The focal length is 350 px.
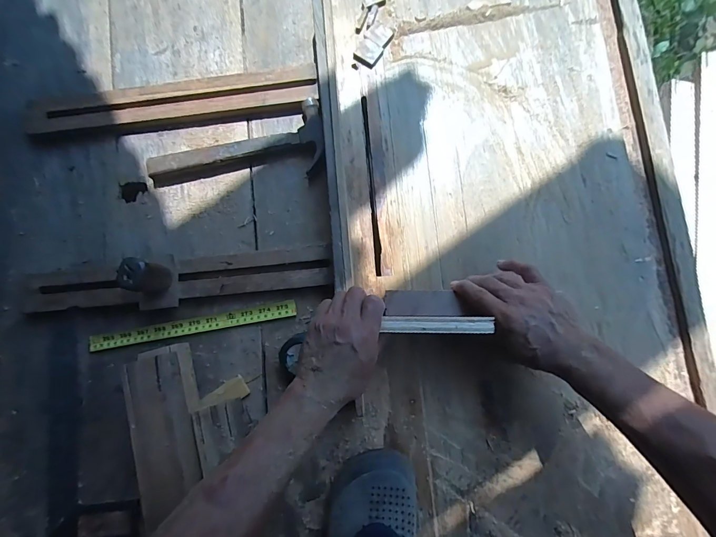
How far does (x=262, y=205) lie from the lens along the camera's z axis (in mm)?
521

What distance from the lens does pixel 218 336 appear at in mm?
501

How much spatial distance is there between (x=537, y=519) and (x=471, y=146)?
503 mm

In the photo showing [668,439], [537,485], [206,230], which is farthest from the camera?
[206,230]

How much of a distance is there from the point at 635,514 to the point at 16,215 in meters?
0.975

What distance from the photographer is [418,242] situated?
49.8cm

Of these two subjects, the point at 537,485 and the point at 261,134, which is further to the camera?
the point at 261,134

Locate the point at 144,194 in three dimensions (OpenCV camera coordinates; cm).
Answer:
(-32.9, -11.4, 53.9)

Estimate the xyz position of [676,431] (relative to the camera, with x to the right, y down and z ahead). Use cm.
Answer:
(26.2, 13.5, 28.8)

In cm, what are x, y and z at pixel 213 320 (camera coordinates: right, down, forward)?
(-20.8, 7.5, 50.3)

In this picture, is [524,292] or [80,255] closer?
[524,292]

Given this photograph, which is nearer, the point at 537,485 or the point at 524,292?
the point at 524,292

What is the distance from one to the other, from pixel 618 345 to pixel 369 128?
1.490 ft

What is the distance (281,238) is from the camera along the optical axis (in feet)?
1.667

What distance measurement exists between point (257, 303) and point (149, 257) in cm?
17.5

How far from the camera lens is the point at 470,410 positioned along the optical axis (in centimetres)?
45.9

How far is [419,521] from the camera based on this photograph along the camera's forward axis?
0.449 meters

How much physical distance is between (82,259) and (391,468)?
53.9 cm

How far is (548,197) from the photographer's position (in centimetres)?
49.4

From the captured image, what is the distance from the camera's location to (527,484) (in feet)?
1.458

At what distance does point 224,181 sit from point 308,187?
13.2cm

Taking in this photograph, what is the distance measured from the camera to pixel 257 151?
518 mm

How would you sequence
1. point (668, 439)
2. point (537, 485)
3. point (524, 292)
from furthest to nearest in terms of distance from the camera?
point (537, 485), point (524, 292), point (668, 439)
